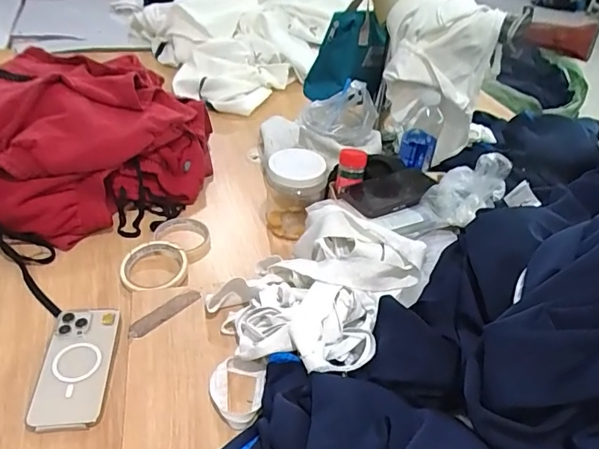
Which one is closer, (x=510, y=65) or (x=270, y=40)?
(x=270, y=40)

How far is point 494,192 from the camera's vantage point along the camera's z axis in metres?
0.666

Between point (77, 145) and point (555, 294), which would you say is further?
point (77, 145)

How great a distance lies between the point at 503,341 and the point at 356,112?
1.781 ft

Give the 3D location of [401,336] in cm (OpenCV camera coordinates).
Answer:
(10.8, 11.9, 50.2)

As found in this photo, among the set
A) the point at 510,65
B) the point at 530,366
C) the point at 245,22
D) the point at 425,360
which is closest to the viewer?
the point at 530,366

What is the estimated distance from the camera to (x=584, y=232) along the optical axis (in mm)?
441

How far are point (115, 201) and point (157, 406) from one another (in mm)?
404

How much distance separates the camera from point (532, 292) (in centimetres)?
41.3

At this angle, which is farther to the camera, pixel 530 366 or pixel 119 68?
pixel 119 68

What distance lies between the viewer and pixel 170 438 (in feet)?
1.597

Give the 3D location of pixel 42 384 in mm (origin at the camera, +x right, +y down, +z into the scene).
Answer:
(-295, 184, 551)

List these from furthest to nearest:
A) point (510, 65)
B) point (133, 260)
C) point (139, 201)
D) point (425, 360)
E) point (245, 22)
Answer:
point (510, 65) > point (245, 22) > point (139, 201) > point (133, 260) > point (425, 360)

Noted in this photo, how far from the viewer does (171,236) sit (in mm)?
786

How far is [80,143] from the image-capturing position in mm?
732

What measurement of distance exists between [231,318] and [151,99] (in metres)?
0.458

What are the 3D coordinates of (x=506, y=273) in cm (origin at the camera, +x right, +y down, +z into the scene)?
(20.1, 4.8, 46.2)

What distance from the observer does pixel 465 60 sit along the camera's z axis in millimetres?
758

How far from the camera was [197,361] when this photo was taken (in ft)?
1.818

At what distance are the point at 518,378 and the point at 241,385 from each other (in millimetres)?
295

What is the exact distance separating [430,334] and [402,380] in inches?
2.19

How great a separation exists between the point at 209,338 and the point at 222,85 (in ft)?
2.360

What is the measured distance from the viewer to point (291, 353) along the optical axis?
53.0 centimetres
